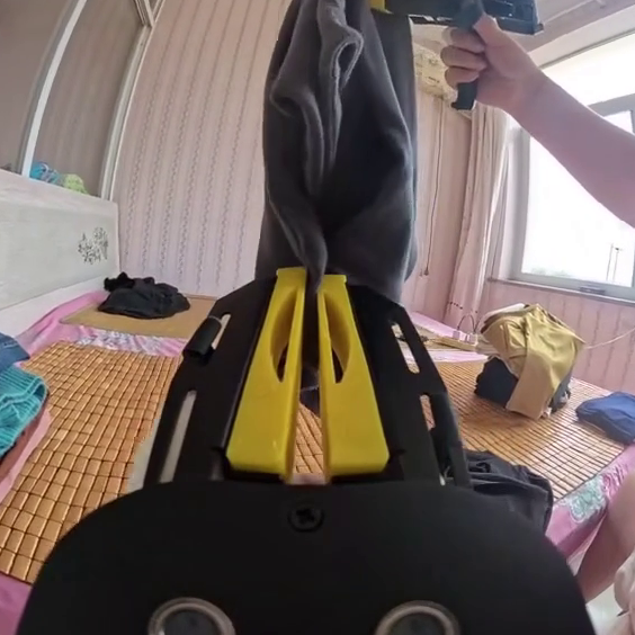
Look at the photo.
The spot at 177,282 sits 192 centimeters from the camera.
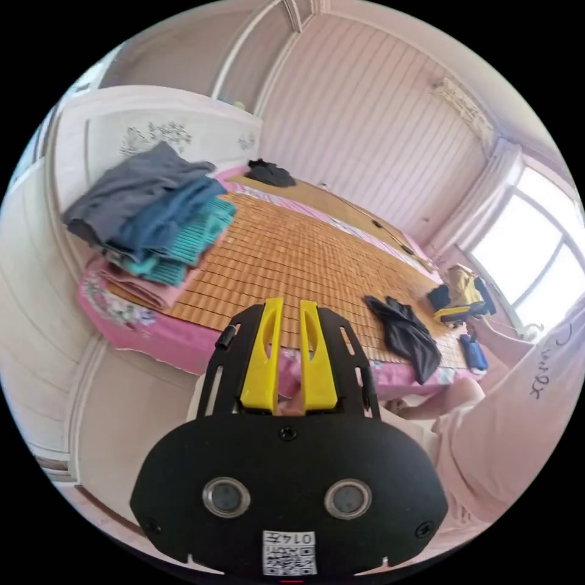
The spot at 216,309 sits 37 centimeters from the camera.
